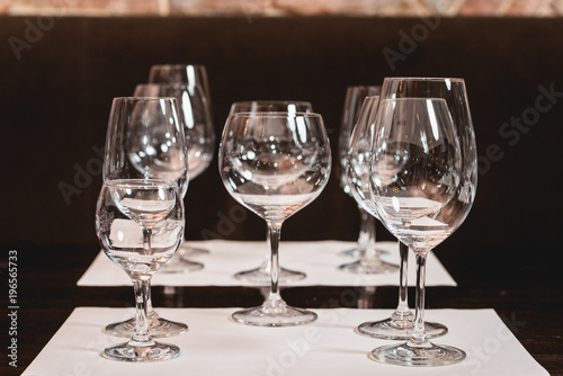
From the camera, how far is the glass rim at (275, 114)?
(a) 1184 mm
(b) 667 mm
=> a
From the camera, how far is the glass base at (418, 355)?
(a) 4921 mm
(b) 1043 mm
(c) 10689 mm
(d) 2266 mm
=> b
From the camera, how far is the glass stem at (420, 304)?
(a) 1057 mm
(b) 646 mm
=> a
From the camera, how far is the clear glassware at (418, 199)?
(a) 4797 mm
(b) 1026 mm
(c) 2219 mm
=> b
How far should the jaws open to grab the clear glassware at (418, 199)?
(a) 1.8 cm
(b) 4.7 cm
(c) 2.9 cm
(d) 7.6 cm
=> d
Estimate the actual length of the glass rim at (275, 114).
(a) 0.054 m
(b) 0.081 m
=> b
